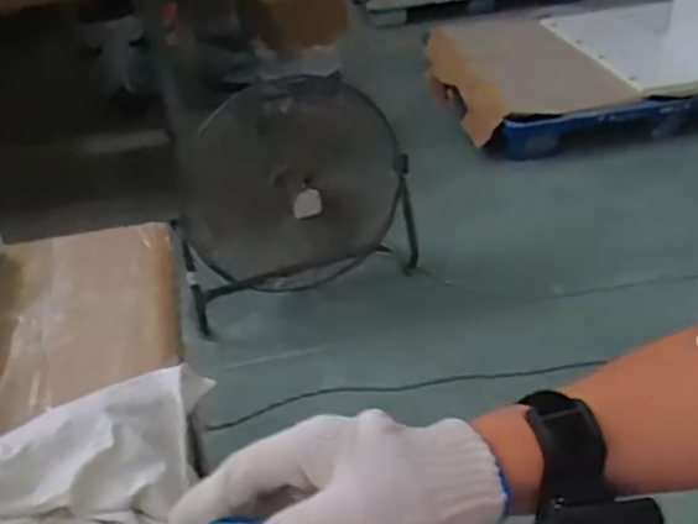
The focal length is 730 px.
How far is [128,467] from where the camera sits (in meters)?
0.49

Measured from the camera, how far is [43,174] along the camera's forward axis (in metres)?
2.02

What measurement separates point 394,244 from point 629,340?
2.140ft

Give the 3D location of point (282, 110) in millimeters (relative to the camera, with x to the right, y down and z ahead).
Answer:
(-157, -359, 1741)

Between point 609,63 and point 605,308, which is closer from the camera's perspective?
point 605,308

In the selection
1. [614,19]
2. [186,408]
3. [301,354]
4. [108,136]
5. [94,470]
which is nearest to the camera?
[94,470]

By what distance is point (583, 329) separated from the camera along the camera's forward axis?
1838 millimetres

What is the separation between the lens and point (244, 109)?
1.76m

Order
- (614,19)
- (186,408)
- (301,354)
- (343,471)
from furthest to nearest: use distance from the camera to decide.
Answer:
(614,19)
(301,354)
(186,408)
(343,471)

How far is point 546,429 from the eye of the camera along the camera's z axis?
37.7 centimetres

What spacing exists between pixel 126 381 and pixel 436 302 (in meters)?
1.32

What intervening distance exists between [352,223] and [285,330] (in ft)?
1.11

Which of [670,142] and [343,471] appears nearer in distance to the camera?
[343,471]

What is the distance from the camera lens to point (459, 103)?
99.66 inches

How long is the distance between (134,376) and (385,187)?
1.28 metres

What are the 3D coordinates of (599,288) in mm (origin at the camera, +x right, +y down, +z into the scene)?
(628, 67, 1842)

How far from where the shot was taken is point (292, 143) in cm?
185.7

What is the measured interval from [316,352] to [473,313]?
42.5 centimetres

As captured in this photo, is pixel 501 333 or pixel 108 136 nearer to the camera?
pixel 501 333

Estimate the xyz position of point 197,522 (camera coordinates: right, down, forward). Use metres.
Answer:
(-0.073, 0.126, 0.354)

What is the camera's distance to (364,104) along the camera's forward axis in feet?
5.67

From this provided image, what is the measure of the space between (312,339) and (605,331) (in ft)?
2.40

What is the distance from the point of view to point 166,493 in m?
0.47
